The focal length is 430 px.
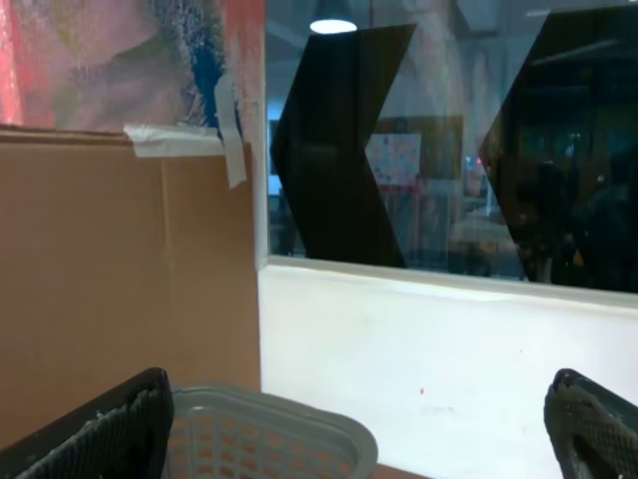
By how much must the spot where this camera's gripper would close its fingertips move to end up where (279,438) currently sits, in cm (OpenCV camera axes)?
(-5.4, 20.6, 43.0)

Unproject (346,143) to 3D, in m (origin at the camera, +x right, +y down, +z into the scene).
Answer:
(0.053, -0.182, 0.813)

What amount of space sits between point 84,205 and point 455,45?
0.60 m

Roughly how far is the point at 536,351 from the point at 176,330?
0.57m

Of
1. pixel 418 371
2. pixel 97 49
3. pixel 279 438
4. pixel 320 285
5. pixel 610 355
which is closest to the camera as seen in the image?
pixel 279 438

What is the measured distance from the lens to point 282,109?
0.86 meters

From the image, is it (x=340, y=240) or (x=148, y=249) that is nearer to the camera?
(x=148, y=249)

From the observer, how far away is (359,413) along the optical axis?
2.717 feet

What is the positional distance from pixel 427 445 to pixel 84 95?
2.519ft

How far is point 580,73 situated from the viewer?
2.042ft

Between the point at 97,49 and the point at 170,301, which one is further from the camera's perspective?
the point at 170,301

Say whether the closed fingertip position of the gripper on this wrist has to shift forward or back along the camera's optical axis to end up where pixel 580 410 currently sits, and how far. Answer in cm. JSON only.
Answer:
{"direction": "back", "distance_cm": 1.9}

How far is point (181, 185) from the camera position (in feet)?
2.26

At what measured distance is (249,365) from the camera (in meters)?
0.88

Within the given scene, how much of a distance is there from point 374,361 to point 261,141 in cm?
47.4

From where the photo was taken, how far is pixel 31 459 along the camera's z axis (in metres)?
0.06

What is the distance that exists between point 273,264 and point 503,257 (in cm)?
44.4

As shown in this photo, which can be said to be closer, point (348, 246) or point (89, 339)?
point (89, 339)

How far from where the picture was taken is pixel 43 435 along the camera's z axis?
7.0cm

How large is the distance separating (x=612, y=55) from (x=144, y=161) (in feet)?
2.29

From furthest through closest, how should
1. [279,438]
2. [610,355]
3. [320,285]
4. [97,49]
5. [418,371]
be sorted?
[320,285] > [418,371] > [610,355] > [97,49] > [279,438]

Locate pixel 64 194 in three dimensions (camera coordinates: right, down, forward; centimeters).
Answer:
(-29.9, -5.3, 53.3)

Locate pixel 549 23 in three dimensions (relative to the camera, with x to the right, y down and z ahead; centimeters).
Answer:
(35.4, -33.3, 63.1)

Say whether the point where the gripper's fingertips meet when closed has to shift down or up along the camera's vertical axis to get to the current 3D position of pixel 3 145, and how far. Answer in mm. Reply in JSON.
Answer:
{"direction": "up", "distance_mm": 132}

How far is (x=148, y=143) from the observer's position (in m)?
0.63

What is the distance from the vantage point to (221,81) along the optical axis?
75.6 centimetres

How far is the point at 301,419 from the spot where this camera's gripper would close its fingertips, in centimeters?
45.1
